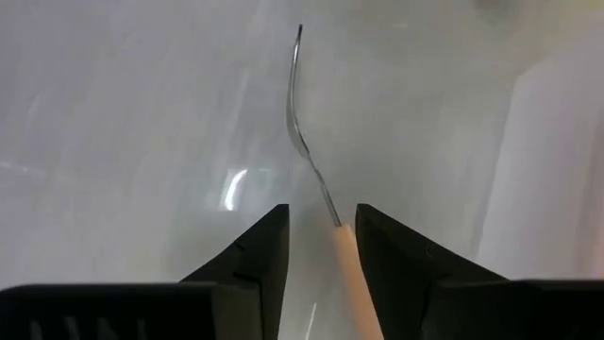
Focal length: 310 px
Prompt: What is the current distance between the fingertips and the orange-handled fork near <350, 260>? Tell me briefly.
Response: Roughly 5.7 centimeters.

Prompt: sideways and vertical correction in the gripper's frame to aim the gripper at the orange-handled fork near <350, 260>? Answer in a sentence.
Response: Move 1.5 centimeters right and 4.3 centimeters down.

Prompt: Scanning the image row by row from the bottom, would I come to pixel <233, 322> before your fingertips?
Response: Yes.

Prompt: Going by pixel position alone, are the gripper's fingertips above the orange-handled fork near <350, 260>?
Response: Yes.

